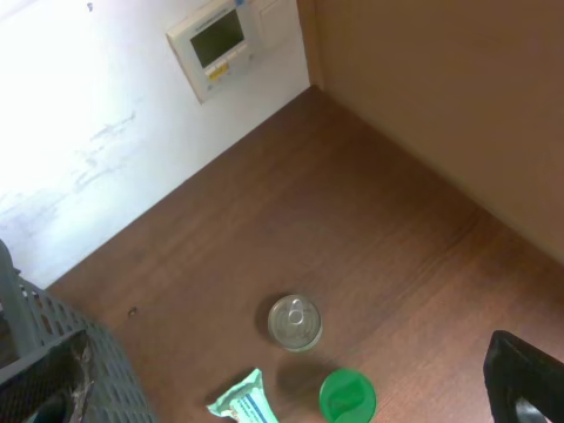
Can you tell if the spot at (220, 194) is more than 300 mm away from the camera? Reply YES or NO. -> YES
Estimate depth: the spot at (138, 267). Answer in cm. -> 64.8
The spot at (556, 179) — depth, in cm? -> 45.5
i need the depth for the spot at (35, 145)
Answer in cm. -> 48.9
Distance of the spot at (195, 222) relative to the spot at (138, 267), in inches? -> 4.7
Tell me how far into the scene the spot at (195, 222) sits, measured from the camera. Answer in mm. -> 670
